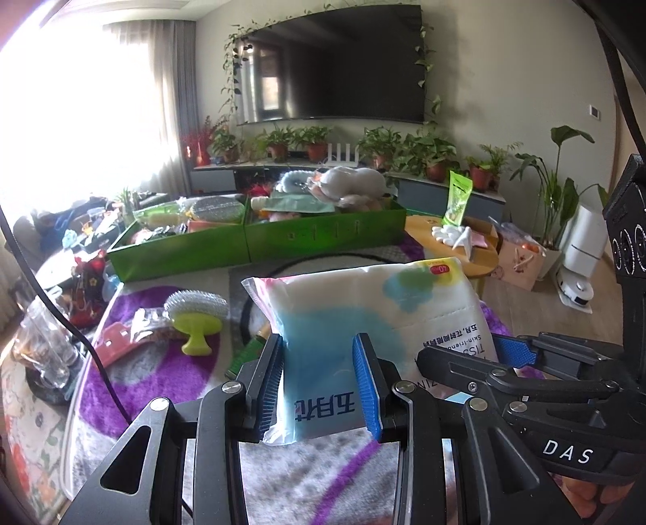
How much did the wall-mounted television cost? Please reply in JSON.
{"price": null, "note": "The photo can't show what the television cost."}

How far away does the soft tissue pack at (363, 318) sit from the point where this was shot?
0.13 metres

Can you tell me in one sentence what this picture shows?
Black gripper jaws are around a soft, printed plastic pack above a cluttered table in a living room with a wall-mounted TV and potted plants.

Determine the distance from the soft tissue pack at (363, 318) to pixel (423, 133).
1.66 metres

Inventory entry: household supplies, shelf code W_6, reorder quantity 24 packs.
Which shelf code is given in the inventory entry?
Shelf code W_6

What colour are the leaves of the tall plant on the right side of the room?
The leaves are green.

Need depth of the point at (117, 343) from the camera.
0.23 metres

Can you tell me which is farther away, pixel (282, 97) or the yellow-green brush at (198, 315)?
Pixel (282, 97)

